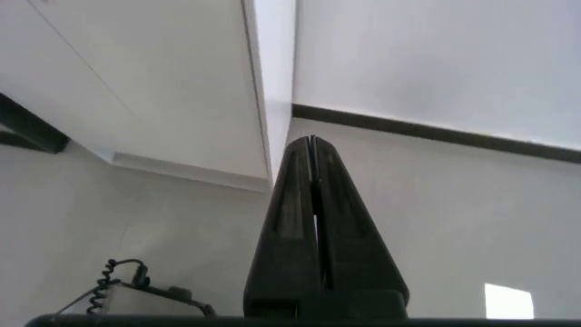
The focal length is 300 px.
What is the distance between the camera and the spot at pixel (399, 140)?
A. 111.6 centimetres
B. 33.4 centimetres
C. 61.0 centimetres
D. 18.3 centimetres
A
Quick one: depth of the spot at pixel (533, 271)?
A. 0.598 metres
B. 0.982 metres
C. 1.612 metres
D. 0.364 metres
B
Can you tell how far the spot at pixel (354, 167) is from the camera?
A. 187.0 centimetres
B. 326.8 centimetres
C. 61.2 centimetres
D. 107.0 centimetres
D
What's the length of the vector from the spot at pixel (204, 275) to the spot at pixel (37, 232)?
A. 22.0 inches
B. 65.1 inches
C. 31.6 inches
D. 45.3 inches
A
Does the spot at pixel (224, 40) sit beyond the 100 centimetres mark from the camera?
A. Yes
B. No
B
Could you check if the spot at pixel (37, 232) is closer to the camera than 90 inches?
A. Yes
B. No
A
